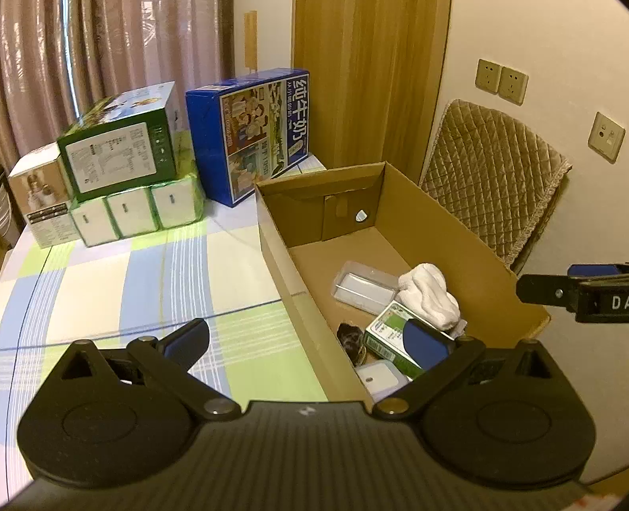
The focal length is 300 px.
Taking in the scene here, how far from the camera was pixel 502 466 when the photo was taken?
0.120 feet

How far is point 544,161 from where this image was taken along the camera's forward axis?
0.507 metres

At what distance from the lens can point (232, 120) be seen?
457 millimetres

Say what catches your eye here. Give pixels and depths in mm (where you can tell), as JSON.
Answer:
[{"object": "open cardboard box", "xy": [453, 219], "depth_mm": 343}, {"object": "clear plastic case", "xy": [364, 286]}, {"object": "green box", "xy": [119, 152], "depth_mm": 379}, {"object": "checked tablecloth", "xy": [136, 283], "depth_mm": 407}, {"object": "small white box", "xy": [40, 195]}, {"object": "blue milk carton", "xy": [251, 131], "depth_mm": 512}]

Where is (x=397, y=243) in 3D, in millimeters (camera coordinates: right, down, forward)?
(137, -19, 476)

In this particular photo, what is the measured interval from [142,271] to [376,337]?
0.370 meters

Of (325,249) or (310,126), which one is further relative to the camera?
(310,126)

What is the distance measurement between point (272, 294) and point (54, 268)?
43.6cm

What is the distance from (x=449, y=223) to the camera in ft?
1.155

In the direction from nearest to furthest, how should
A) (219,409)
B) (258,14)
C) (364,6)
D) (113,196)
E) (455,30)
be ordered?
1. (219,409)
2. (113,196)
3. (364,6)
4. (455,30)
5. (258,14)

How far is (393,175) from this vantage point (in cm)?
43.3

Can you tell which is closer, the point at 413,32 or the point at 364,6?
the point at 364,6

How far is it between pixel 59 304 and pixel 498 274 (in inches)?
25.04

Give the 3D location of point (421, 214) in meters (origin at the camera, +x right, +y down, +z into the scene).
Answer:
(0.152, -0.057, 0.400)

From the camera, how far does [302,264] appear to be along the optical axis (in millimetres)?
452

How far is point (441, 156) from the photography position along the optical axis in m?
0.810

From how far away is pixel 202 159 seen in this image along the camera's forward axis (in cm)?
51.5

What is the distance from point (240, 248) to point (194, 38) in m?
1.217
